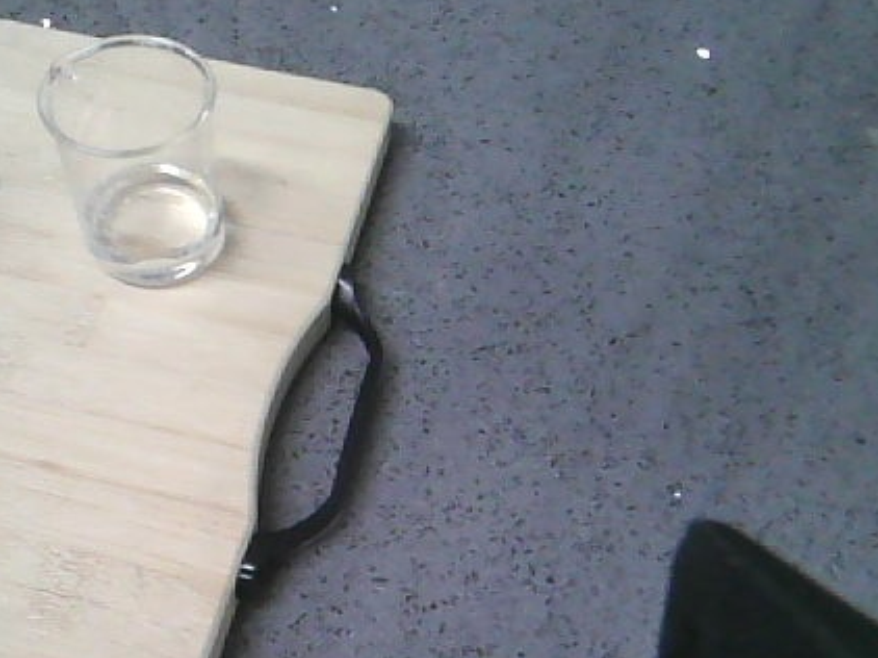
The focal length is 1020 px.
L/R of the black handle w.r.t. gripper: left
